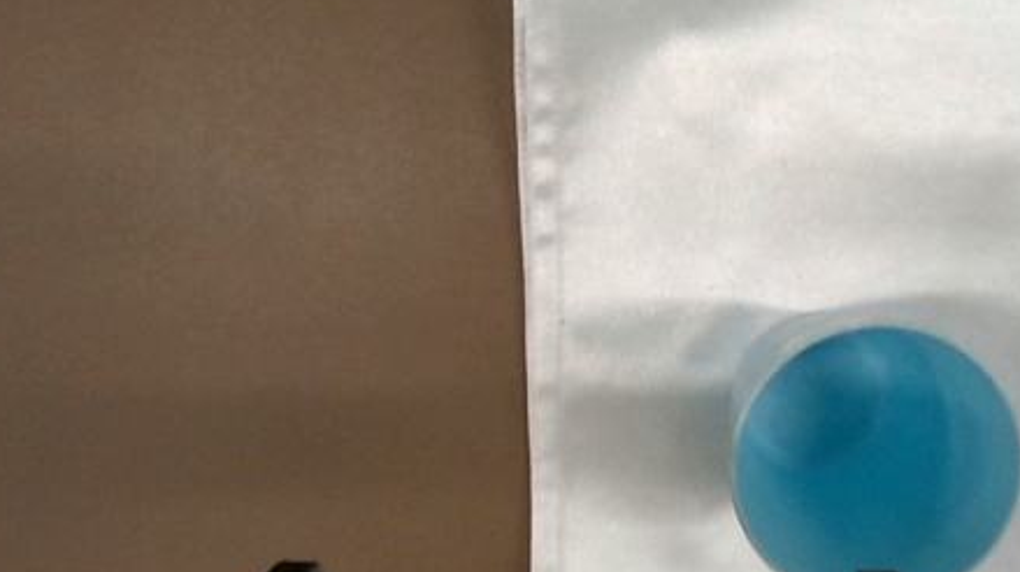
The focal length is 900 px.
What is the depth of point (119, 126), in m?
0.303
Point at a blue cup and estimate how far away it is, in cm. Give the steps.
Location: (874, 435)
Opposite edges: (733, 459), (1018, 459)
Size in the image = 1018 − 733 = 285 px
Physical size ≈ 9.1 cm
Depth = focal length × physical size ÷ size in the image = 900 × 9.1 ÷ 285 = 28.7 cm
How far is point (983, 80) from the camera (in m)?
0.304
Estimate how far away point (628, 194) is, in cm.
30.4
